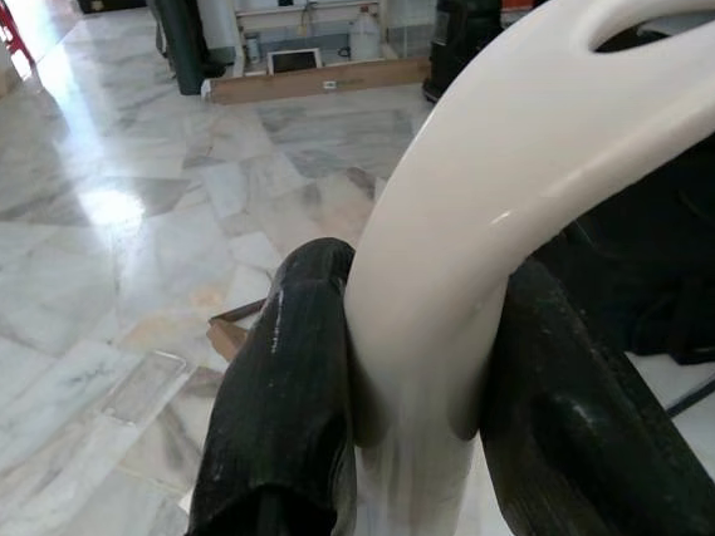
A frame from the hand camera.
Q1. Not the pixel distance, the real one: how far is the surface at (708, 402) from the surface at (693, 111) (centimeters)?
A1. 111.1 centimeters

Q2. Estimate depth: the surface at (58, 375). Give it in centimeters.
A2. 108.7 centimeters

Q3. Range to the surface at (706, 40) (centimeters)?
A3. 8.1 centimeters

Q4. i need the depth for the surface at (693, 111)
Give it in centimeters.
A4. 8.2 centimeters

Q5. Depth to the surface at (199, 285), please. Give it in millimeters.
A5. 1299 millimeters

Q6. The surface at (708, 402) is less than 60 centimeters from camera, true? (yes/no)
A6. no

